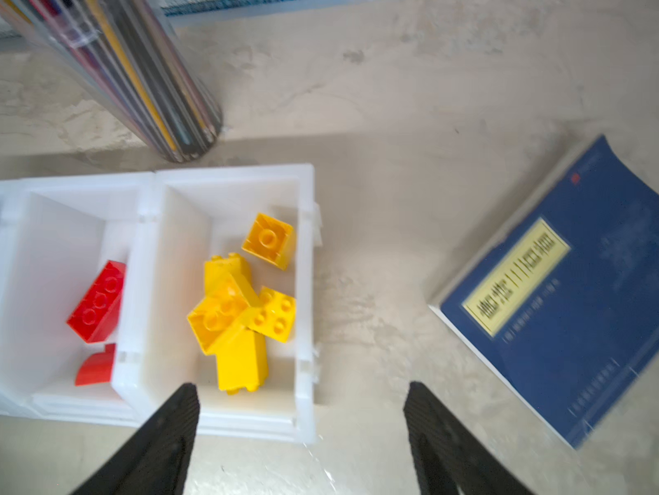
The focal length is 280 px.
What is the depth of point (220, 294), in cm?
20.6
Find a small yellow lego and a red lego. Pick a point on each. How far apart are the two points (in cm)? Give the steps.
Small yellow lego: at (269, 243), depth ≈ 22.9 cm
Red lego: at (94, 318), depth ≈ 25.5 cm
Offset across the image ≈ 17.6 cm
Depth offset = 25.5 − 22.9 = 2.6 cm
Distance = √(offset across the image² + depth offset²) = √(17.6² + 2.6²) = 17.8 cm
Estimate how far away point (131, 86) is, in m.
0.211
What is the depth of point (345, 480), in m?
0.220
